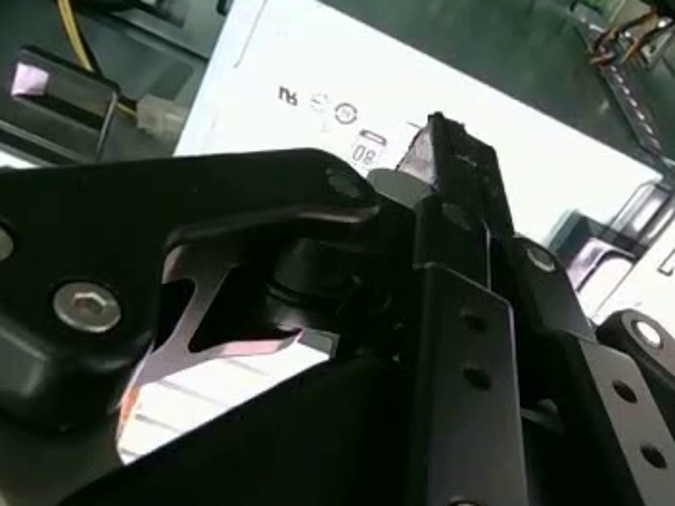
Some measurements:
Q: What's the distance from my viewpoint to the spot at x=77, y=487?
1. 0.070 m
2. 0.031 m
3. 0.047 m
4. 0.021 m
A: 1. 0.070 m
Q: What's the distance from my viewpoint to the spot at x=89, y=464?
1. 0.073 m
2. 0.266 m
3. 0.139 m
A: 1. 0.073 m
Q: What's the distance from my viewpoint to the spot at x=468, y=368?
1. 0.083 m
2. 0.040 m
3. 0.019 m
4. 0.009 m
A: 1. 0.083 m
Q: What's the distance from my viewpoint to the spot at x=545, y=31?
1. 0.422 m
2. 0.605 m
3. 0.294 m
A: 3. 0.294 m
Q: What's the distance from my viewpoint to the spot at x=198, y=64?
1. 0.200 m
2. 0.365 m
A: 2. 0.365 m
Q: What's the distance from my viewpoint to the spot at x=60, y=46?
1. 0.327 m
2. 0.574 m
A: 1. 0.327 m
